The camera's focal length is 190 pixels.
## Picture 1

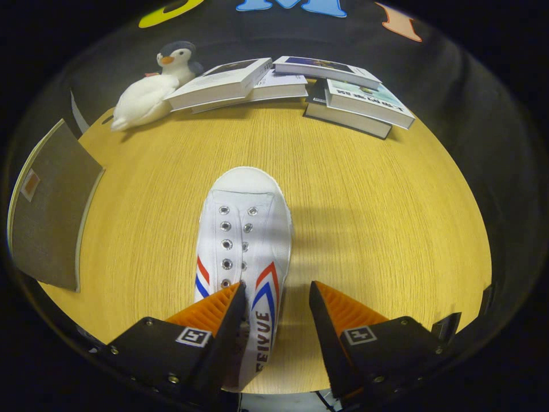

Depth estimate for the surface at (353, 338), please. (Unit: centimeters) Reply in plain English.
The surface at (353, 338) lies at roughly 5.9 cm from the camera.
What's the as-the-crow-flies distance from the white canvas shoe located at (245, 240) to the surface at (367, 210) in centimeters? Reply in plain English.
The 3D distance between the white canvas shoe located at (245, 240) and the surface at (367, 210) comes to 15.5 cm.
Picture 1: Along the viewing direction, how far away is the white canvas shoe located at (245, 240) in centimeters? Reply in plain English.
The white canvas shoe located at (245, 240) sits 15.4 cm from the camera.
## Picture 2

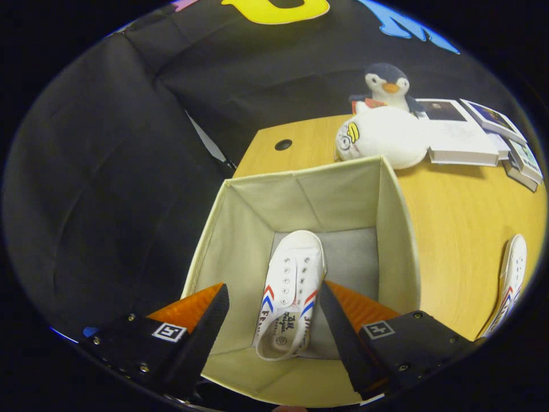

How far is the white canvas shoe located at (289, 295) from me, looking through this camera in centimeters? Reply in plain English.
The range from the camera to the white canvas shoe located at (289, 295) is 23.8 cm.
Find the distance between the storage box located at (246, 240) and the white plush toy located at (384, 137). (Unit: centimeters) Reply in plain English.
In the real scene, the storage box located at (246, 240) and the white plush toy located at (384, 137) are separated by 31.5 cm, point to point.
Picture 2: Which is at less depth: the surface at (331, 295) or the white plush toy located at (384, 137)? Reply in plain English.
Of the surface at (331, 295) and the white plush toy located at (384, 137), the shallower in depth is the surface at (331, 295).
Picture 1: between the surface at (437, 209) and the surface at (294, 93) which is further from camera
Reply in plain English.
For the surface at (437, 209) versus the surface at (294, 93), the deeper object is the surface at (294, 93).
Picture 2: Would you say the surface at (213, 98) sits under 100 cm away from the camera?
yes
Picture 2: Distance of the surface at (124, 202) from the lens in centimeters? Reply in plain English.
The surface at (124, 202) appears at a camera distance of 52.8 cm.
